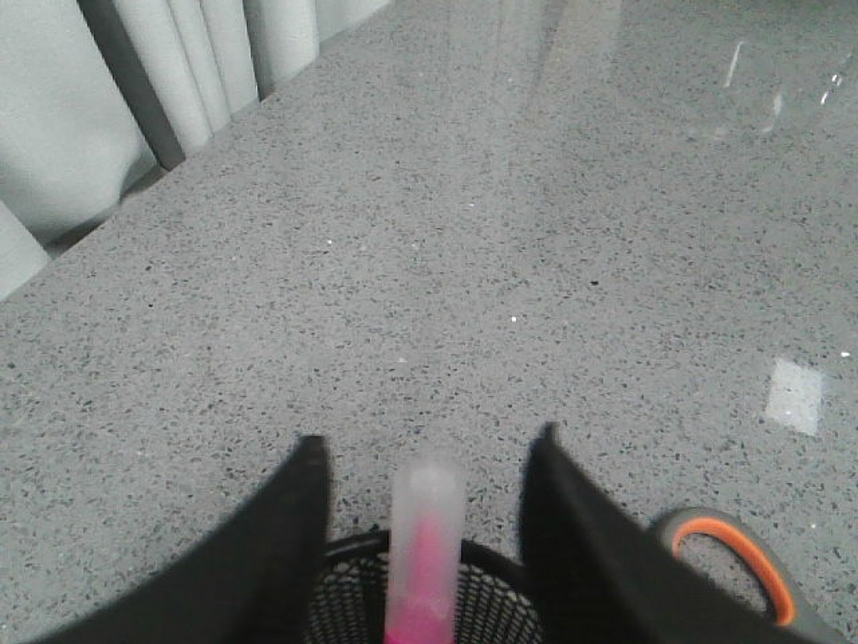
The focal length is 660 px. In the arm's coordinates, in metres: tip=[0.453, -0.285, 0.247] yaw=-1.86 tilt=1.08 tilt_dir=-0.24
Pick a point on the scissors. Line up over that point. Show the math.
Scissors: pixel (797, 616)
Going straight down, the gripper lands at: (432, 542)
Error right in the image ≈ 0.120 m
Error up in the image ≈ 0.017 m, after correcting for the viewing angle (in raw pixels, the point is below the landing spot)
Image right, in the arm's axes = (cos(yaw), sin(yaw)) = (cos(-1.86), sin(-1.86)) = (-0.285, -0.958)
Image up, in the arm's axes = (-sin(yaw), cos(yaw)) = (0.958, -0.285)
Move = error right * image right + error up * image up = 0.120 * (-0.285, -0.958) + 0.017 * (0.958, -0.285) = (-0.018, -0.120) m
Goal = tip + move = (0.453, -0.285) + (-0.018, -0.120) = (0.435, -0.405) m
Distance to move = sqrt((-0.018)^2 + (-0.120)^2) = 0.121 m
Lined up to begin with (within 0.02 m)? 0.121 >= 0.02, so no
